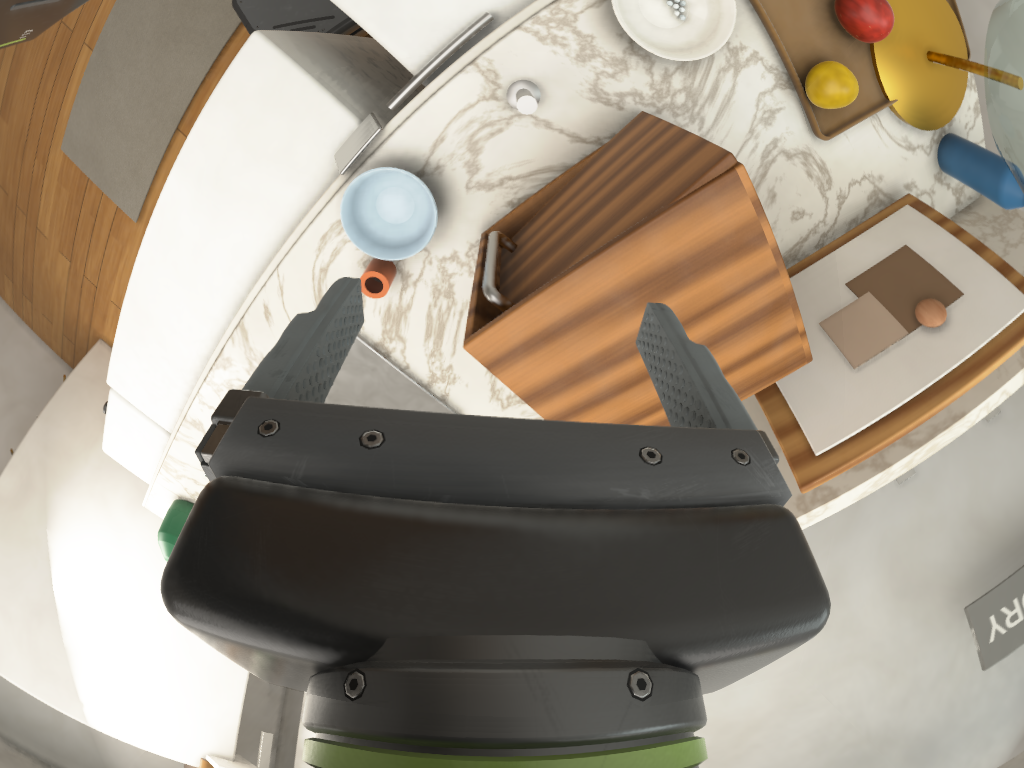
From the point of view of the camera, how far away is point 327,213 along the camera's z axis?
0.57m

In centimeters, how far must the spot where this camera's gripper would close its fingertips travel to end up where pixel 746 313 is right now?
31.0

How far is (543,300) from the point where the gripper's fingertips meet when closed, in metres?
0.21

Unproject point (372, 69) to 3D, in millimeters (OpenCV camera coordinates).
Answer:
(-292, -659, 683)

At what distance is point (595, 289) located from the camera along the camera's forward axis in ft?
1.16

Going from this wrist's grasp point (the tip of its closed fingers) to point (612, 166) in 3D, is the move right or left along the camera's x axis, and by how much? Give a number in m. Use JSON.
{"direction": "right", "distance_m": 0.120}

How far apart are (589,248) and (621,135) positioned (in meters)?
0.23

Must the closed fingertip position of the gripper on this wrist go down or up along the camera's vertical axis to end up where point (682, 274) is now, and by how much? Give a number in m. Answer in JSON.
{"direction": "up", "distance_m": 0.066}

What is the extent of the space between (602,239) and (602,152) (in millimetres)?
217

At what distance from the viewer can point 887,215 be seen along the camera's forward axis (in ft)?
1.58

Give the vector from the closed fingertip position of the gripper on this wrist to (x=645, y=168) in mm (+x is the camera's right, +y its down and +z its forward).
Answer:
(136, -185, 208)

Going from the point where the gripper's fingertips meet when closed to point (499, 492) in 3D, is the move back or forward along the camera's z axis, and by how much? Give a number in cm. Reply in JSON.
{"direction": "back", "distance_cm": 9.6}

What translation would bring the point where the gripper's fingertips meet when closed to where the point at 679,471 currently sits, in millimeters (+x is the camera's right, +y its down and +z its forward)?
(34, 45, -89)

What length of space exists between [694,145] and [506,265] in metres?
0.29

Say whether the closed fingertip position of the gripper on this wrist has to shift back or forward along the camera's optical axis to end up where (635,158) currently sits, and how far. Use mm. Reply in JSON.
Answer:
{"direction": "forward", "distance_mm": 239}

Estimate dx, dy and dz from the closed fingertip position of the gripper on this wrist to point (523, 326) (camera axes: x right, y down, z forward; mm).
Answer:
(14, -23, 220)

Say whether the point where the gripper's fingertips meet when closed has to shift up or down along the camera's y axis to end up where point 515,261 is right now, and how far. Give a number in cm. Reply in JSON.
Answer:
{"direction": "up", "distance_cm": 12.7}

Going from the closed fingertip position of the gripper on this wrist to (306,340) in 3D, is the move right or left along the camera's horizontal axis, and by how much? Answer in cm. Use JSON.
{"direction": "left", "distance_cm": 5.7}

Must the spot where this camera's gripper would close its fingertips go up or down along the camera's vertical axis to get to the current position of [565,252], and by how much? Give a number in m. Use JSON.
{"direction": "up", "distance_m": 0.105}

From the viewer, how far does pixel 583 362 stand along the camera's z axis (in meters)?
0.41
